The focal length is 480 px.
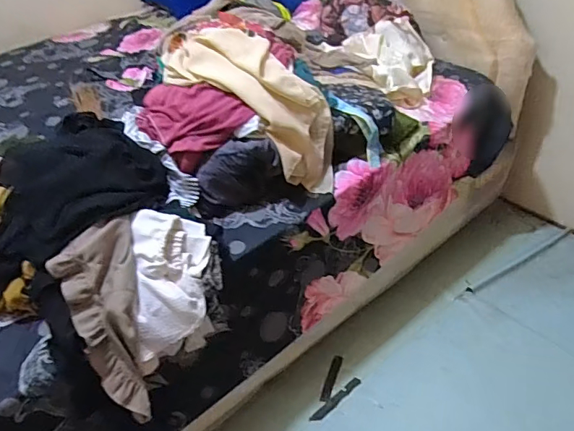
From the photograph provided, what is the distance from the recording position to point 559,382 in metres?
1.289

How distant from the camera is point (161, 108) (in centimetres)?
109.0

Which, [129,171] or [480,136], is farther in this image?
[480,136]

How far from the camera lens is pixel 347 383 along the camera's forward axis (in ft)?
4.435

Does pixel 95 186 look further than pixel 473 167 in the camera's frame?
No

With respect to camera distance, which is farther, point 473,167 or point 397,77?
point 473,167

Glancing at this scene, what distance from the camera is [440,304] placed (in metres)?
1.518

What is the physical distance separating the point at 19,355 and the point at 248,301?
1.470 feet

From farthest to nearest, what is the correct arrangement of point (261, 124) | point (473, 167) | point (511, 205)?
point (511, 205) → point (473, 167) → point (261, 124)

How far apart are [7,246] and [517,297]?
1415 millimetres

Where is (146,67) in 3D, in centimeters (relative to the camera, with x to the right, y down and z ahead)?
(-47.5, -49.9, 161.1)

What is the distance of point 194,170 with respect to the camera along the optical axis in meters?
1.033

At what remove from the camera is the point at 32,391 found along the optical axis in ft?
2.637

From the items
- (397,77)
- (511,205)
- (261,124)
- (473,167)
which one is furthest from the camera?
(511,205)

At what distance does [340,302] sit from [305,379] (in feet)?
0.866

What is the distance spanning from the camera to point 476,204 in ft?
5.224

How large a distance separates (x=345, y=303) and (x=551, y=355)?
0.604 m

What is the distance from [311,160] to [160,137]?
1.113ft

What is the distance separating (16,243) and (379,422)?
38.41 inches

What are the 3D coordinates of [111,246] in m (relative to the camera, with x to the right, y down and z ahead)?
(-0.318, 0.057, 0.867)

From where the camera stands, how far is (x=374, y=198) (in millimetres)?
1221

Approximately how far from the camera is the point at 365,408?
4.252ft

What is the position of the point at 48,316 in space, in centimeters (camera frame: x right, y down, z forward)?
(-43.1, 18.2, 86.0)
